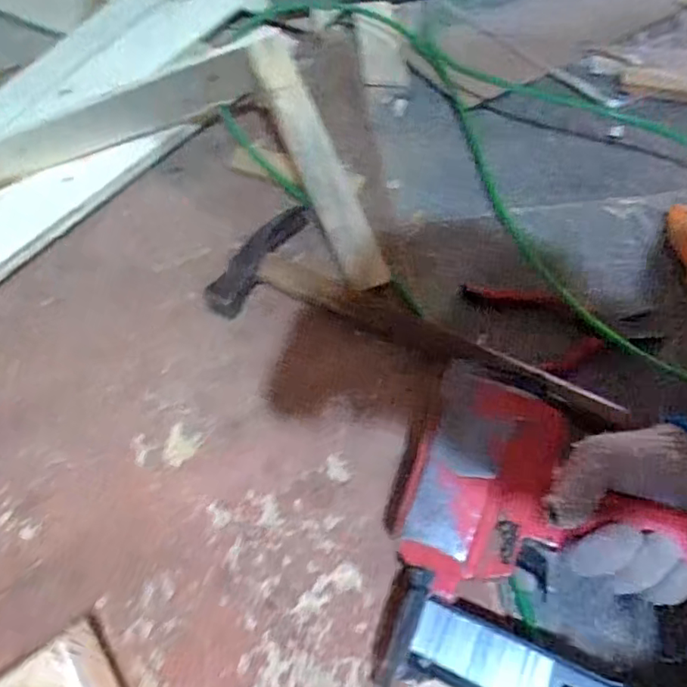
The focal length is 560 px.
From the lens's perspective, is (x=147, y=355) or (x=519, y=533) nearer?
(x=519, y=533)

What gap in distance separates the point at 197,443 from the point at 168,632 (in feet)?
0.48

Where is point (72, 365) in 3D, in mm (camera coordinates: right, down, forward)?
(-264, 22, 546)

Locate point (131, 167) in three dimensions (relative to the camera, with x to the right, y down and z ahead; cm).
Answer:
(-25.0, -20.8, 66.2)

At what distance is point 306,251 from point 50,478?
12.67 inches

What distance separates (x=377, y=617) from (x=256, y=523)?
11.8 centimetres

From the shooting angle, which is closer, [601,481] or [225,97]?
[601,481]

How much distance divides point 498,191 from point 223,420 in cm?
39.7

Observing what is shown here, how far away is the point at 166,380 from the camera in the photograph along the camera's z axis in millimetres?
529

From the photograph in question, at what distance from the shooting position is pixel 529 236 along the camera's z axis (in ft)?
2.00

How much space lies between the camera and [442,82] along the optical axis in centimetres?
72.7

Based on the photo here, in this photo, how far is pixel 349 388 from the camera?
514 mm

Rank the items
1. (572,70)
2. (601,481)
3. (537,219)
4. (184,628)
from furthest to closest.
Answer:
(572,70), (537,219), (184,628), (601,481)

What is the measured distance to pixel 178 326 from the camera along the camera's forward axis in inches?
22.05

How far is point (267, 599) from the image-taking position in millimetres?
427

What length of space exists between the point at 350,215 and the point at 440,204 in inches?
5.17

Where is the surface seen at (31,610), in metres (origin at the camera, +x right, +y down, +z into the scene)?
(-0.240, 0.205, 0.431)

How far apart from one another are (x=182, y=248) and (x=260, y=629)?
38.7cm

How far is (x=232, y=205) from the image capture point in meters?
0.64

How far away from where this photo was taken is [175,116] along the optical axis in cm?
67.2

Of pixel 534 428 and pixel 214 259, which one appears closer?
pixel 534 428

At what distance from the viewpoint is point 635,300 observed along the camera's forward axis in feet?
1.85

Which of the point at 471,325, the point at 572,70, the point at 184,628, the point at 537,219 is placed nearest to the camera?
the point at 184,628
